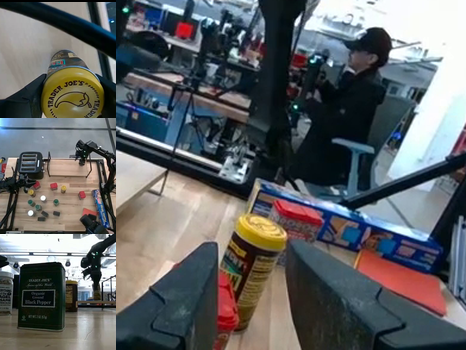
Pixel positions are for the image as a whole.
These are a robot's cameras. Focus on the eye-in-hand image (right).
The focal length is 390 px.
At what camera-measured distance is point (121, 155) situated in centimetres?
58.7

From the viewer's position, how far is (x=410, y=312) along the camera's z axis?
0.068 meters

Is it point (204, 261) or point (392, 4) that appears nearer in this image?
point (204, 261)

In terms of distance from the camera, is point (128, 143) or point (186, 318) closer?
point (186, 318)

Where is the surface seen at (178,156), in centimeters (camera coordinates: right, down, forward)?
(-23.7, -3.9, 78.9)

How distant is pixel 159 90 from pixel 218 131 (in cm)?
41.1

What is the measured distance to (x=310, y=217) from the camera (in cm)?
58.7

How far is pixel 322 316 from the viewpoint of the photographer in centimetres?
8.0

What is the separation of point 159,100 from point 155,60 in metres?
1.792

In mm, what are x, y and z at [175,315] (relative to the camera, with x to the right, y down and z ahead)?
(-19, 23, 60)

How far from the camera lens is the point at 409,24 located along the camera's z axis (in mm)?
4254

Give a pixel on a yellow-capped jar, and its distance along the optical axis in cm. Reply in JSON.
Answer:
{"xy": [254, 268], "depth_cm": 35.1}

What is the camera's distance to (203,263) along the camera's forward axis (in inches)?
3.30

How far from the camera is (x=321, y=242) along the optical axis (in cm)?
68.7

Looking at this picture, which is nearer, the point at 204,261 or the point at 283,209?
the point at 204,261

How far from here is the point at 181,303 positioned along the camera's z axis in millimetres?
65

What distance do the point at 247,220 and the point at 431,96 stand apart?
4269 mm
